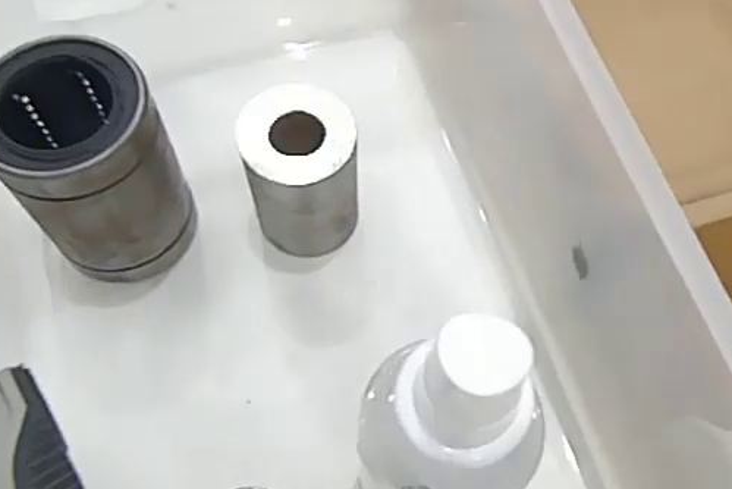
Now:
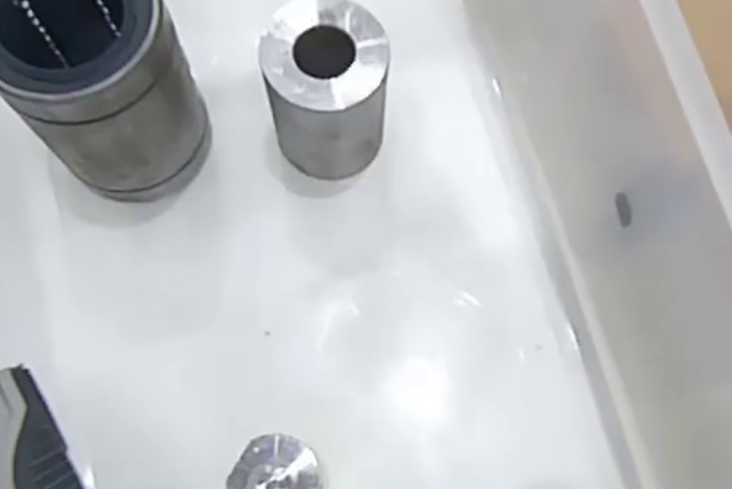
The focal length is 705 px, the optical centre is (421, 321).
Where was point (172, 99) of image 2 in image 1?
[157, 177]
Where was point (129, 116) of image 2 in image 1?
[116, 193]
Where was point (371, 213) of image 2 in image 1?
[348, 287]
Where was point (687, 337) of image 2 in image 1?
[646, 375]
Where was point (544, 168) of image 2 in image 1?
[511, 238]
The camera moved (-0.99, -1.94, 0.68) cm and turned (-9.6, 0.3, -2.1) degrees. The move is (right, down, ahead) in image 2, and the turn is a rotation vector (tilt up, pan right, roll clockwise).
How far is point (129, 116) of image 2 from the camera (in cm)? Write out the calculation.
Match in image 1: (116, 193)
Lens distortion: small
Corrected for the turn = (116, 193) rotated by (9.6, -0.3, 2.1) degrees = (104, 53)
Parallax in y = 53 − 116 = -63 px
Pixels from centre = 53 − 321 = -268 px
Depth = (focal length × move down − pixels from centre × move ahead) / parallax = (705 × (-1.94) − (-268) × 0.68) / (-63) = (-1367.7 − (-182.24)) / (-63) = -1185.46 / (-63) = 18.8 cm
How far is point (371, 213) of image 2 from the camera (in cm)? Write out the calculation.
Match in image 1: (348, 287)
Lens distortion: small
Corrected for the turn = (348, 287) rotated by (9.6, -0.3, 2.1) degrees = (346, 164)
Parallax in y = 164 − 213 = -49 px
Pixels from centre = 164 − 321 = -157 px
Depth = (focal length × move down − pixels from centre × move ahead) / parallax = (705 × (-1.94) − (-157) × 0.68) / (-49) = (-1367.7 − (-106.76)) / (-49) = -1260.94 / (-49) = 25.7 cm
